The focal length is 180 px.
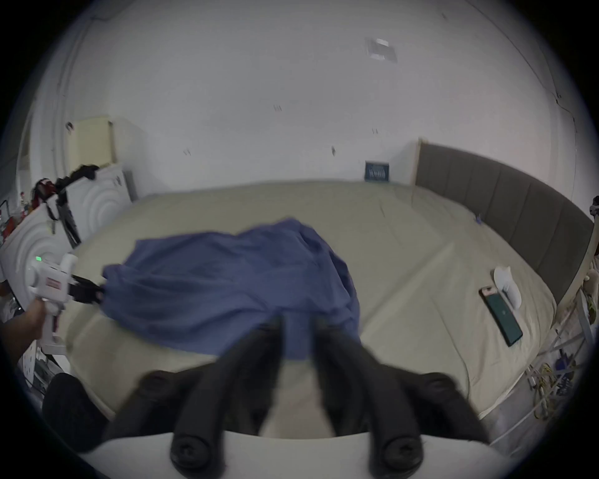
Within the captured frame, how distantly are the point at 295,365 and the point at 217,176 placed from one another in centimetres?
118.2

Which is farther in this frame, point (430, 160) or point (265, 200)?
point (430, 160)

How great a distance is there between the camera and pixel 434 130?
0.89 meters

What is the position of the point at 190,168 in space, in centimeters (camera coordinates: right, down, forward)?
(-76.0, -49.6, 101.7)

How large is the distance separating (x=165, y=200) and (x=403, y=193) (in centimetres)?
132.0

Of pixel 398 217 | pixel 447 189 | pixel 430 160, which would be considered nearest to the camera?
pixel 398 217

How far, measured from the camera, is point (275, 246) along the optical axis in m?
0.37

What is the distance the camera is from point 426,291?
28.4cm

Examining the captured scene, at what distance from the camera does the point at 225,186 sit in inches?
43.24

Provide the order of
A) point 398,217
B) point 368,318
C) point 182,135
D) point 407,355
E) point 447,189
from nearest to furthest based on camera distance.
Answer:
point 407,355, point 368,318, point 398,217, point 447,189, point 182,135

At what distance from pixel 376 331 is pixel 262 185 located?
911 mm

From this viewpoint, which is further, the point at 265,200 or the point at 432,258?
the point at 265,200

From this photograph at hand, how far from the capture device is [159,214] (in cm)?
65.3

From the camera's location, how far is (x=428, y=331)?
0.21 meters

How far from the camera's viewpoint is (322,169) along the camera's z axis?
1.07 meters

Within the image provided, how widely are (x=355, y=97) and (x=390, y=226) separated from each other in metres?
0.90

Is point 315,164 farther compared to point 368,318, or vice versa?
point 315,164

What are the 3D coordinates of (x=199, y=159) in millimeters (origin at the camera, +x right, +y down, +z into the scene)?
(-676, -539, 993)

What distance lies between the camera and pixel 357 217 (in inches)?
21.95

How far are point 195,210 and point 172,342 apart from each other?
59.9 centimetres

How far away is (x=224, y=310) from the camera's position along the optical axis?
0.773ft

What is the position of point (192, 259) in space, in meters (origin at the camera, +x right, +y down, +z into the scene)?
(-0.248, 0.046, 0.359)

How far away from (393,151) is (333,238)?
97.4 cm
